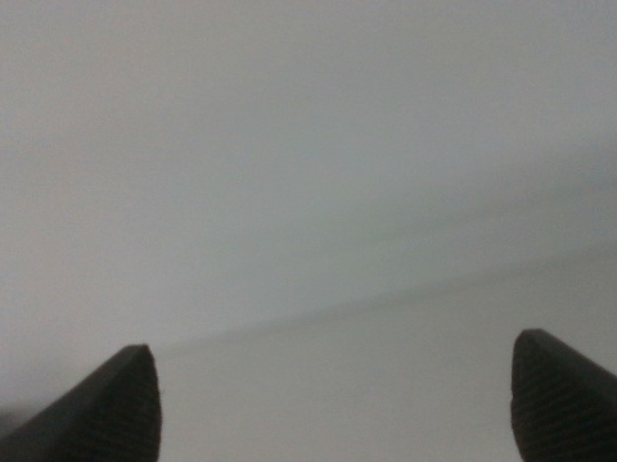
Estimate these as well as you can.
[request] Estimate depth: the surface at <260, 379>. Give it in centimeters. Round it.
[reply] The depth is 60cm.
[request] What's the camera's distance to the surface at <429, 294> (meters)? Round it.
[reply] 0.64m, roughly.
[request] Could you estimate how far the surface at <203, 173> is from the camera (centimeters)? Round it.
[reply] Maybe 56cm.
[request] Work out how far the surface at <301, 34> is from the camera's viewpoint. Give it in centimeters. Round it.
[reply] That's 51cm.
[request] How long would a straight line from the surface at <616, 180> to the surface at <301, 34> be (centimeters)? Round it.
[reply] Around 36cm.
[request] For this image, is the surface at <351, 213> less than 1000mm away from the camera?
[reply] yep
